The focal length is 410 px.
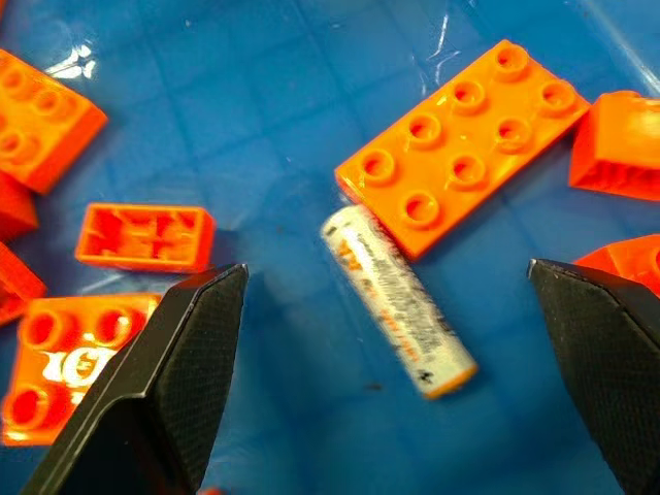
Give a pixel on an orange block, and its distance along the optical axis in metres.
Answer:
(464, 144), 0.108 metres

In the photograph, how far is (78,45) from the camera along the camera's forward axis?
143 mm

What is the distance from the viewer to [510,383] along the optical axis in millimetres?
97

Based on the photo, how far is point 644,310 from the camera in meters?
0.068

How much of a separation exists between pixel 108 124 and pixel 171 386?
104 mm

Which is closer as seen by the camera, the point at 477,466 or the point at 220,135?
the point at 477,466

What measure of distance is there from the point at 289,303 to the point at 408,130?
5.6 centimetres

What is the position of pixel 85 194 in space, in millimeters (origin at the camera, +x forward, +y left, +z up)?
(122, 73, 16)

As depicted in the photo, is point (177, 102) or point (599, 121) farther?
point (177, 102)

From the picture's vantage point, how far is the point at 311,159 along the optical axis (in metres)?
0.121

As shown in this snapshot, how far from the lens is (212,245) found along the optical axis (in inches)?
4.51

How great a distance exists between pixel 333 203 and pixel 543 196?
0.190 ft

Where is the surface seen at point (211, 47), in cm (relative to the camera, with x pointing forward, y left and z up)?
(13.8, 3.9, 6.8)

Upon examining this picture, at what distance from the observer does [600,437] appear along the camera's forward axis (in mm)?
75

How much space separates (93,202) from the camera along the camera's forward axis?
0.121 metres

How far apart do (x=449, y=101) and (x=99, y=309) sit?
0.339 ft

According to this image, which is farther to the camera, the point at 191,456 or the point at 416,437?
the point at 416,437

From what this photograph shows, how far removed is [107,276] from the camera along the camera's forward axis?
11.4 cm
